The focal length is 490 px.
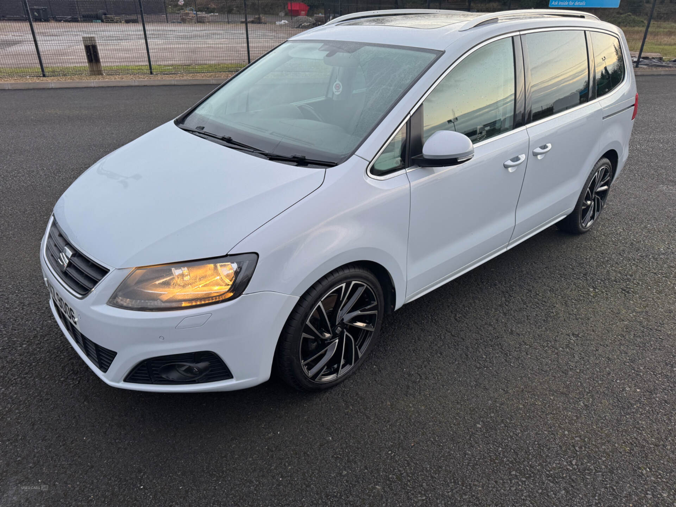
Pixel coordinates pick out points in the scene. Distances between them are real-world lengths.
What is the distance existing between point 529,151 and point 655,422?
175cm

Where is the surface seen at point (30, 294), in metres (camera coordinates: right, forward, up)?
(-2.16, 3.43, -0.29)

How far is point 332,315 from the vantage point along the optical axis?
2.56 metres

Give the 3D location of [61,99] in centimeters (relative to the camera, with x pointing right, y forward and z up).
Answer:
(-562, 991, 313)

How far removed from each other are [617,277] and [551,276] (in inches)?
20.9

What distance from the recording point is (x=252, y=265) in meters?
2.12

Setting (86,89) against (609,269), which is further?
(86,89)

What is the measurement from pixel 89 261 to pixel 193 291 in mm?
570

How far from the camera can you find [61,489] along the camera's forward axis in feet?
6.95

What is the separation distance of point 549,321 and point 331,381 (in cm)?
163

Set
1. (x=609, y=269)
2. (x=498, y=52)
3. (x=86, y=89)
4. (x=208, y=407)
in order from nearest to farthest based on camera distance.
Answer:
(x=208, y=407) < (x=498, y=52) < (x=609, y=269) < (x=86, y=89)

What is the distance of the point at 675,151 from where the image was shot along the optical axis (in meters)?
7.16

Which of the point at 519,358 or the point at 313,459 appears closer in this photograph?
the point at 313,459

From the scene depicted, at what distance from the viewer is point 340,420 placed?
2527mm

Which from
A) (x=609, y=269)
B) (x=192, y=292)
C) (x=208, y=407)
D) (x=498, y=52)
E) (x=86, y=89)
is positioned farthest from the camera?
(x=86, y=89)

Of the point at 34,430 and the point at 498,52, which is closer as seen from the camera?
the point at 34,430

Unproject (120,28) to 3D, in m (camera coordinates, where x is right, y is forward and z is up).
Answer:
(-6.73, 15.16, 6.97)

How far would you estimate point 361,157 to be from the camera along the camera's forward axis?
8.17ft

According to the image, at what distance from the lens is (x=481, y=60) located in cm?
294

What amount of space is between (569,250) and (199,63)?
1295 cm

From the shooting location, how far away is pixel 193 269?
211 centimetres

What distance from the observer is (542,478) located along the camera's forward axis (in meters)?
2.22

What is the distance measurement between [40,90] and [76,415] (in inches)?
429
